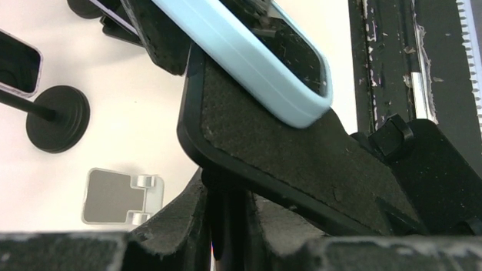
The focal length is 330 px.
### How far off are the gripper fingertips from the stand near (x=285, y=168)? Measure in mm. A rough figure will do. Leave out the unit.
63

